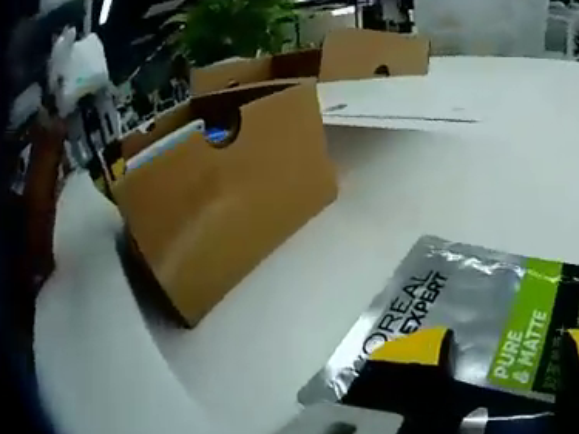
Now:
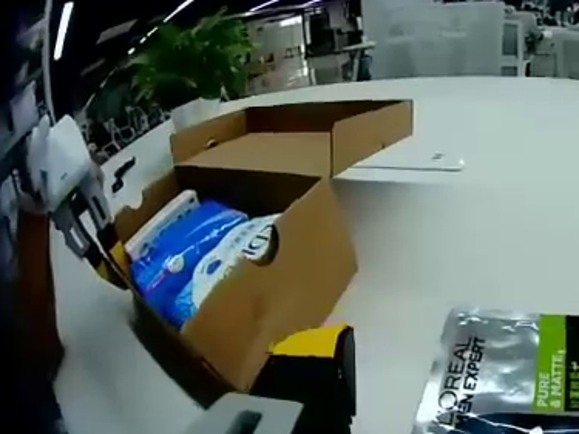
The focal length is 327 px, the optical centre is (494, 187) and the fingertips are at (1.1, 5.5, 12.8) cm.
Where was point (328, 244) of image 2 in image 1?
[300, 153]
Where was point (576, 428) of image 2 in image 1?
[539, 416]
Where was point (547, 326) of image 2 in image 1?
[535, 272]
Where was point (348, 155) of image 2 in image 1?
[343, 70]
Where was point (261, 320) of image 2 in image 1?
[204, 205]
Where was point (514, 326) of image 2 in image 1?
[492, 268]
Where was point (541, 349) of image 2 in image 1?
[519, 300]
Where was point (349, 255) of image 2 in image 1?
[329, 176]
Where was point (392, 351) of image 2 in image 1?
[339, 279]
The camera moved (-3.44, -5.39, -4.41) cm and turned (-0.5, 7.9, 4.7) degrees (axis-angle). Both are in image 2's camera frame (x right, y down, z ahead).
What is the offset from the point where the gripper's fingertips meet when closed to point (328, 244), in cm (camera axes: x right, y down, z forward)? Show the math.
In image 1: (300, 153)
Lens distortion: too large to triangulate
Estimated depth ~ 21.2 cm
Right of the camera ~ -12.0 cm
Down from the camera ~ 4.2 cm
From the fingertips = (right, down, depth) - fingertips = (-12.0, 4.2, 21.2) - (1.1, 5.5, 12.8) = (-13.1, -1.3, 8.4) cm
Would the fingertips close on that exact spot? no
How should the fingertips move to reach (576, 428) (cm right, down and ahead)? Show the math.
In image 1: (539, 416)
Lens distortion: too large to triangulate
Estimated depth ~ 14.0 cm
Right of the camera ~ 4.6 cm
Down from the camera ~ 13.4 cm
From the fingertips = (right, down, depth) - fingertips = (4.6, 13.4, 14.0) - (1.1, 5.5, 12.8) = (3.5, 7.9, 1.2) cm
Would the fingertips close on that exact spot? no
